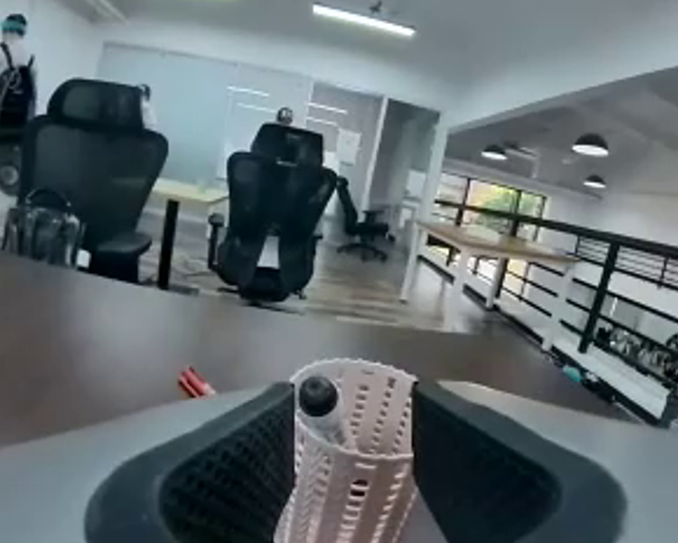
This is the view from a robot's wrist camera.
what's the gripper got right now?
It's holding a light pink perforated cup with a black-tipped marker or pen in it.
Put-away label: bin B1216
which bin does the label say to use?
The label says bin B1216.
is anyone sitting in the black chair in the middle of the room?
No, it's empty
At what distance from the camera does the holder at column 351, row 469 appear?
0.15 m
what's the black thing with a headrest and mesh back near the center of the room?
An office chair
